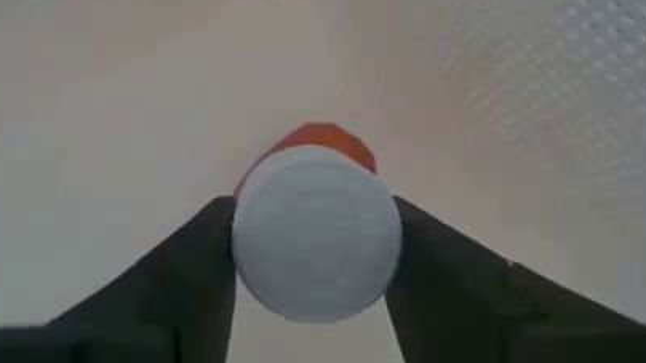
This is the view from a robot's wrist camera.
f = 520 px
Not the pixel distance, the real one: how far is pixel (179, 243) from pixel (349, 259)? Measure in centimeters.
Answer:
3 cm
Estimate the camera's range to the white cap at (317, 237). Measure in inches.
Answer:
4 in
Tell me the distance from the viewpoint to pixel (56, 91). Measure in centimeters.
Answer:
17 cm
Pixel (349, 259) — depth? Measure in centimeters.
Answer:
9 cm
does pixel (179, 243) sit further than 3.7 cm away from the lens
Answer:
yes
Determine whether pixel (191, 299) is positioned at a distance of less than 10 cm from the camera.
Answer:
yes
